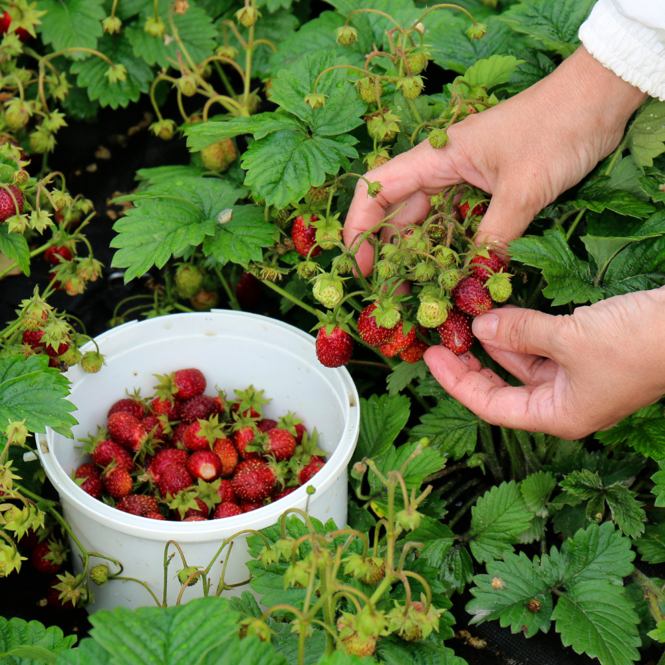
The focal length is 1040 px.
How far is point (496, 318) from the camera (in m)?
0.59
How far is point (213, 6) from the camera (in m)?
0.90
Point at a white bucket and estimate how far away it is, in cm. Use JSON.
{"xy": [229, 371], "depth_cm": 74.9}
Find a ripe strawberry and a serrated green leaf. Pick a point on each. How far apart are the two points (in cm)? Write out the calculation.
Ripe strawberry: pixel (457, 332), depth ≈ 58.3 cm
Serrated green leaf: pixel (169, 221), depth ≈ 65.0 cm
Difference across the image ≈ 18.5 cm
Depth difference = 65.0 - 58.3 = 6.7 cm
Distance = √(difference across the image² + depth difference²) = √(18.5² + 6.7²) = 19.7 cm
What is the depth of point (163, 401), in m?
0.72
